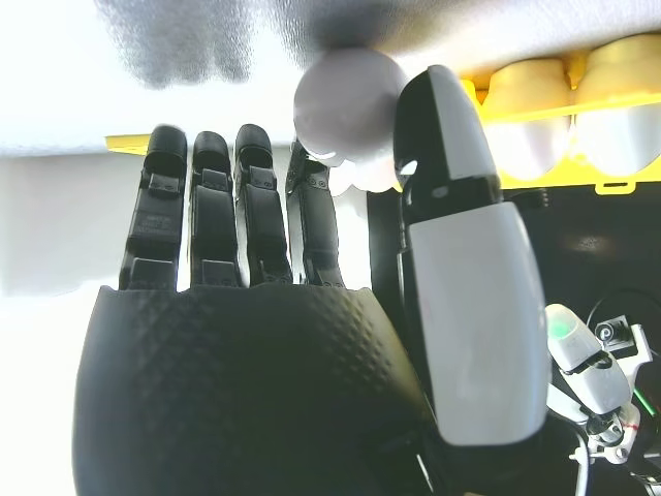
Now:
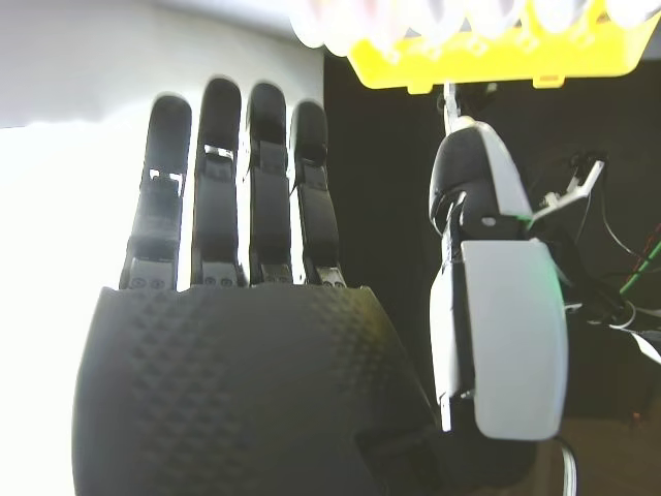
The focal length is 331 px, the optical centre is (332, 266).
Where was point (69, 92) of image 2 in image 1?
[116, 241]
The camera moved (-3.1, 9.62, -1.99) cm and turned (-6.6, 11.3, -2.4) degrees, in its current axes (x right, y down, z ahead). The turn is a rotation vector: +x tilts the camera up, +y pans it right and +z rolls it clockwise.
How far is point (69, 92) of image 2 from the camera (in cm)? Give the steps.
Same point in image 1: (116, 241)
Lens distortion: too large to triangulate
Depth by eye: about 30.4 cm
